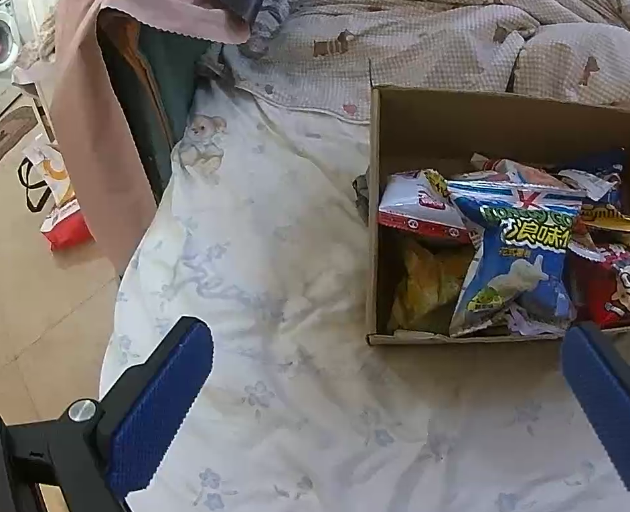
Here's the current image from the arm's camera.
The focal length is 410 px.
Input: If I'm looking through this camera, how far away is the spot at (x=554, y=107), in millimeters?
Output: 273 mm
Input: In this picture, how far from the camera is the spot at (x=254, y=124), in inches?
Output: 22.0 in
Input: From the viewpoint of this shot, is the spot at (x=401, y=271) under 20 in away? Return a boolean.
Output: true
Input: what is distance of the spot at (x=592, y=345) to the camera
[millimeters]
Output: 86 mm
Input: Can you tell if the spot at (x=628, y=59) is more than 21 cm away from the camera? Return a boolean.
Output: true
